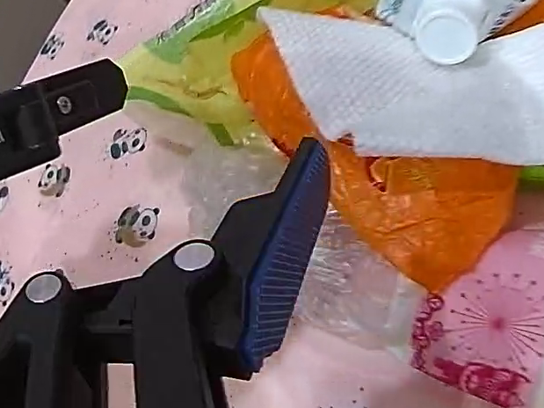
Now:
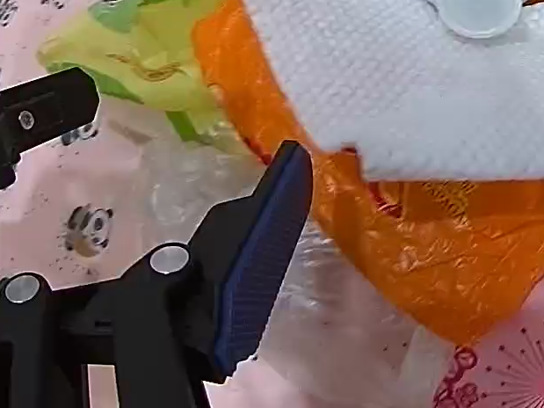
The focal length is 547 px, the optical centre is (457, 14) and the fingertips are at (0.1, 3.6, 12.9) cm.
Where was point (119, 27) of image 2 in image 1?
[171, 59]
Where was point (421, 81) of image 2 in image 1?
[403, 94]
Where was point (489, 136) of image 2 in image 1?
[448, 131]
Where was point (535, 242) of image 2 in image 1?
[487, 211]
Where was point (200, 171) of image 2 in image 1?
[237, 167]
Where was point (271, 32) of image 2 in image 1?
[293, 59]
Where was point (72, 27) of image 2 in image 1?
[127, 59]
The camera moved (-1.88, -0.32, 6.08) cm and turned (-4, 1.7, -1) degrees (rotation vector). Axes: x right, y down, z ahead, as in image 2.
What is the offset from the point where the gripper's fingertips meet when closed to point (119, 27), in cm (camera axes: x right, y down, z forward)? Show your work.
Match in image 1: (171, 59)
Lens distortion: too large to triangulate
Depth ≈ 19.6 cm
Right of the camera ≈ -14.0 cm
Down from the camera ≈ 0.5 cm
From the fingertips = (right, down, depth) - fingertips = (-14.0, 0.5, 19.6) - (0.1, 3.6, 12.9) = (-14.1, -3.1, 6.7) cm
Is that point where the fingertips would close? no
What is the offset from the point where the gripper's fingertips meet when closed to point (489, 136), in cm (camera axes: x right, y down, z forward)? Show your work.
Match in image 1: (448, 131)
Lens distortion: small
With the camera's turn undone = (448, 131) rotated by (4, -1.7, 1) degrees = (430, 91)
Disparity in x = 430 - 489 = -59 px
Pixels from centre = 430 - 457 = -27 px
Depth = (focal length * move right - pixels from centre * move ahead) / disparity = (547 * (-1.88) - (-27) * 6.08) / (-59) = (-1028.36 - (-164.16)) / (-59) = -864.2 / (-59) = 14.6 cm
Right of the camera = (x - centre x) * depth / focal length = (489 - 457) * 14.6 / 547 = 0.9 cm
Down from the camera = (y - centre y) * depth / focal length = (136 - 14) * 14.6 / 547 = 3.3 cm
From the fingertips = (right, down, depth) - fingertips = (0.9, 3.3, 14.6) - (0.1, 3.6, 12.9) = (0.8, -0.3, 1.7) cm
Is that point where the fingertips would close? no
